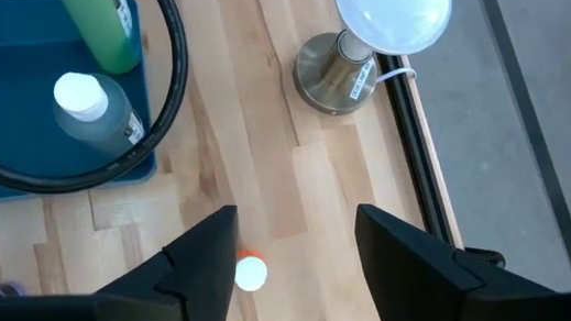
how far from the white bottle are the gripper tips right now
The gap is 18.6 cm.
